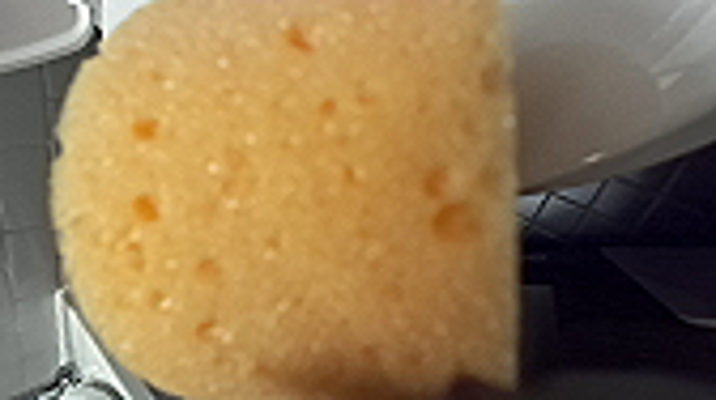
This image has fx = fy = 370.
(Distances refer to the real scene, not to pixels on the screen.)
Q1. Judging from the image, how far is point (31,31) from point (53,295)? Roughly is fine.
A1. 645 millimetres

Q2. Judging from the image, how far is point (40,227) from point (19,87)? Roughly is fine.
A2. 263 millimetres

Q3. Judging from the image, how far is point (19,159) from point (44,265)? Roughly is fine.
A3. 230 millimetres

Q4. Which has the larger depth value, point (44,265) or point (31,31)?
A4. point (44,265)

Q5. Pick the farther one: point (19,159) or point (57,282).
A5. point (57,282)

